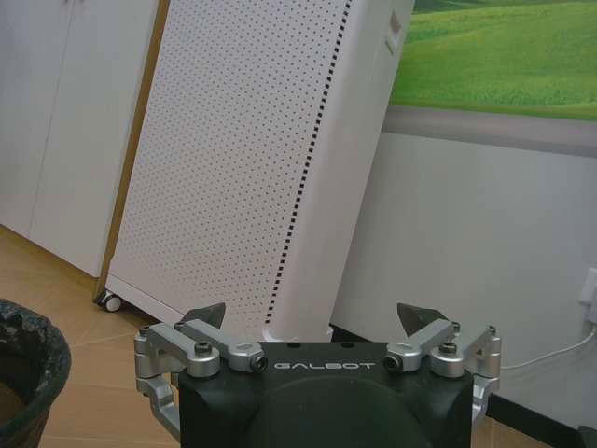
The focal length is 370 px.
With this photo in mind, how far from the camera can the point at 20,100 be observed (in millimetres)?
1277

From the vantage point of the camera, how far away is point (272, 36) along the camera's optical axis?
760 mm

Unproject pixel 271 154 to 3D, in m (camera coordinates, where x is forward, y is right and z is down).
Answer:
(0.743, -0.044, -0.145)

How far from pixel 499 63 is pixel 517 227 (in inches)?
17.48

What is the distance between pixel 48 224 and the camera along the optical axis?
113.8 centimetres

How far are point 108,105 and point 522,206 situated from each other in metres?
1.146

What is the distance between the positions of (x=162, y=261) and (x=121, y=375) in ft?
0.885

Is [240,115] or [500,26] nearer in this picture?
[240,115]

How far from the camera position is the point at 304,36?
72.0cm

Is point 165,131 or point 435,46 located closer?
point 165,131

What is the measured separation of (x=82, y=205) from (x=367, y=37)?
2.914 ft

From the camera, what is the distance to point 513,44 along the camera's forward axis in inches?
37.76

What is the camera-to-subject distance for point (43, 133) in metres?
1.186

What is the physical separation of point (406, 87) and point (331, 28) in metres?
0.489

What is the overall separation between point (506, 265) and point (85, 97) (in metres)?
1.272

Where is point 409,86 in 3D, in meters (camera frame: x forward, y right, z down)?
(1.091, 0.349, -0.418)

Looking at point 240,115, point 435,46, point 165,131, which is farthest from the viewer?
point 435,46

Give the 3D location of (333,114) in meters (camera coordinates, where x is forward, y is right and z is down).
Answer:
(0.699, 0.076, -0.213)

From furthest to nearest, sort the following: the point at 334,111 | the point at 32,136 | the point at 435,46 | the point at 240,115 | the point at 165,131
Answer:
1. the point at 32,136
2. the point at 435,46
3. the point at 165,131
4. the point at 240,115
5. the point at 334,111

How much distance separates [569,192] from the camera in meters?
0.879

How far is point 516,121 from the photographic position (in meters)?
0.945

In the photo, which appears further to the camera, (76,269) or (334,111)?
(76,269)

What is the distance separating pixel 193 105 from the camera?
866mm
